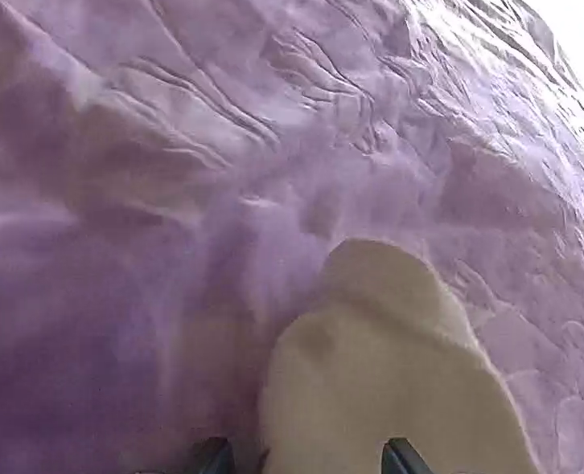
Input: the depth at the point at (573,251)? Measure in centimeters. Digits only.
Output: 49.1
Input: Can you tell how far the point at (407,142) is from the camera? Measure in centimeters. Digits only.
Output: 35.7
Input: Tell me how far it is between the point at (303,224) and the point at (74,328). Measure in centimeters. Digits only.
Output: 11.4
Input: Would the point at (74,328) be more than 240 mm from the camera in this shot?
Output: No.
